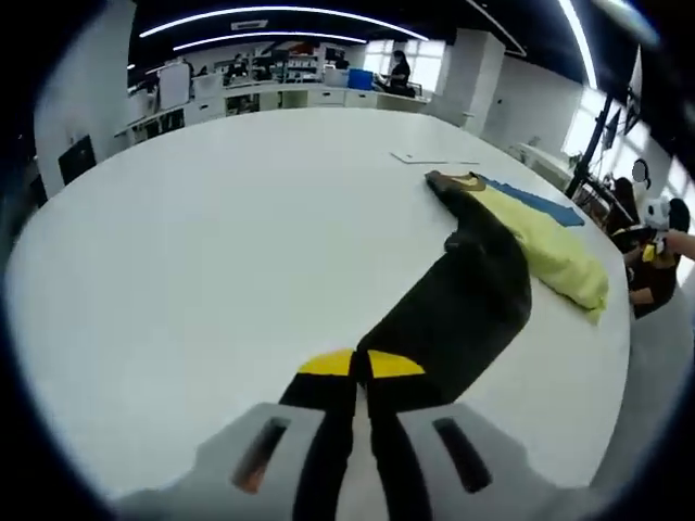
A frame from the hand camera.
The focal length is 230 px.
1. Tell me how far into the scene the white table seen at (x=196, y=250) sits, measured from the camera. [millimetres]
189 millimetres
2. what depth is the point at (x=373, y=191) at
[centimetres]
30.8 centimetres
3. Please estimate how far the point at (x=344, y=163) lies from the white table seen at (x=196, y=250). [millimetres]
272 millimetres
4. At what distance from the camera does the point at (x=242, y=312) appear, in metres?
0.155 metres
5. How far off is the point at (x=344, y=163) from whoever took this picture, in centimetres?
36.7 centimetres
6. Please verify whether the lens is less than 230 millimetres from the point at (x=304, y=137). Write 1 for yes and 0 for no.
0
